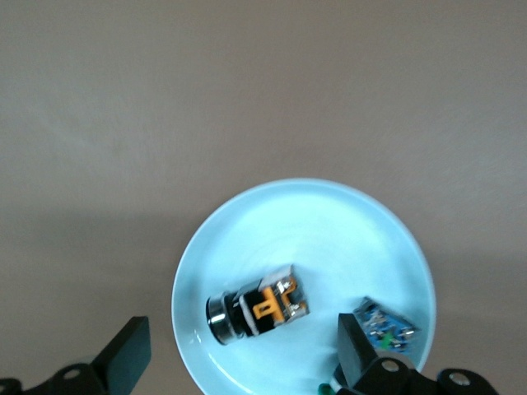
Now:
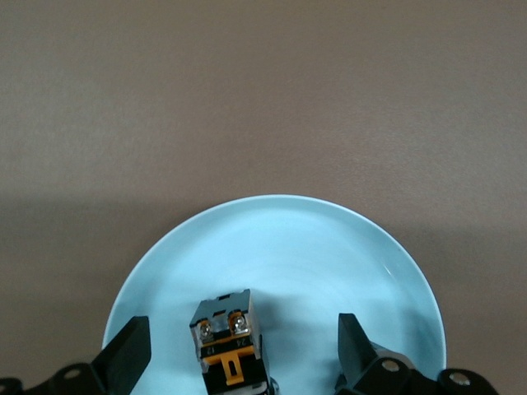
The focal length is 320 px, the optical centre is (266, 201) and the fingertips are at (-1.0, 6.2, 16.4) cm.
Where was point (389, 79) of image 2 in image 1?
[393, 86]
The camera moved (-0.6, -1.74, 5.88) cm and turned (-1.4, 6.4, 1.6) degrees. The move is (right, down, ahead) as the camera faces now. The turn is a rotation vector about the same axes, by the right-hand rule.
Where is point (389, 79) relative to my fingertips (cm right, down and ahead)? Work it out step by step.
In image 1: (393, 86)
Lens distortion: small
With the camera's turn undone = (393, 86) rotated by (1.4, -6.4, -1.6) degrees = (351, 79)
Parallax in x = 351 − 389 = -38 px
Pixels from centre = 351 − 266 = 85 px
Depth = (focal length × move right − pixels from centre × move ahead) ÷ parallax = (320 × (-0.6) − 85 × 5.88) ÷ (-38) = (-192 − 499.8) ÷ (-38) = -691.8 ÷ (-38) = 18.2 cm
Right of the camera = (x − centre x) × depth ÷ focal length = (389 − 266) × 18.2 ÷ 320 = 7.0 cm
Down from the camera = (y − centre y) × depth ÷ focal length = (79 − 201) × 18.2 ÷ 320 = -6.9 cm
Offset = (right, down, depth) − fingertips = (7.0, -6.9, 18.2) − (-1.0, 6.2, 16.4) = (8.0, -13.1, 1.8) cm
Between the fingers? no
